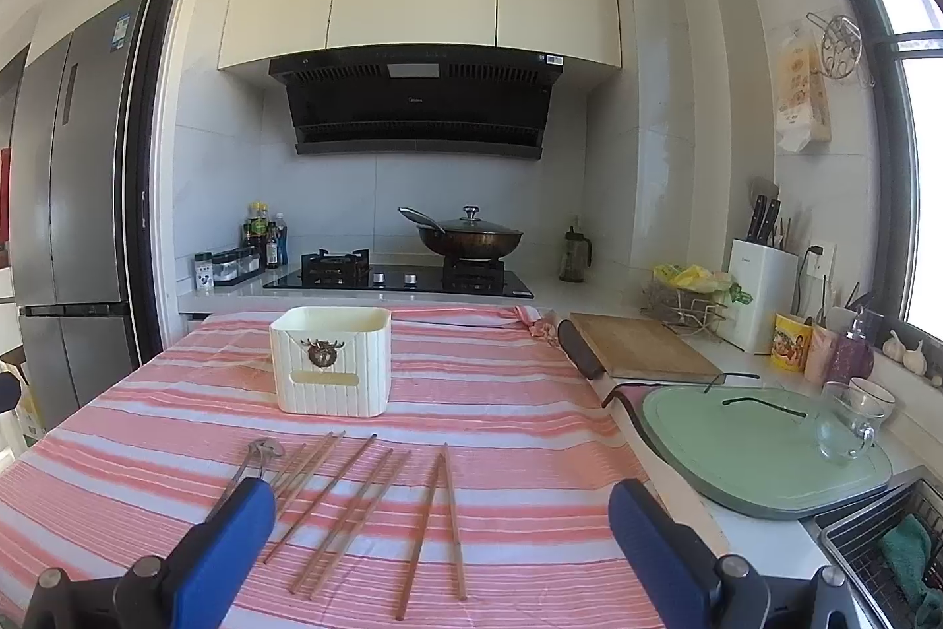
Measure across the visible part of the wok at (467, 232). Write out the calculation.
Actual size ≈ 30.0 cm
Edges: (419, 232), (521, 232)
Size in the image = 521 - 419 = 102 px
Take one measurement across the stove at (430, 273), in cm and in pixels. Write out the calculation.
Actual size ≈ 69.6 cm
Edges: (301, 268), (517, 277)
Size in the image = √((517 - 301)² + (277 - 268)²) = 216 px
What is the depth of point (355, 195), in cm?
141.8
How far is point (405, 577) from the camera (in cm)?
30.1
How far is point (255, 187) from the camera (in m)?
1.36
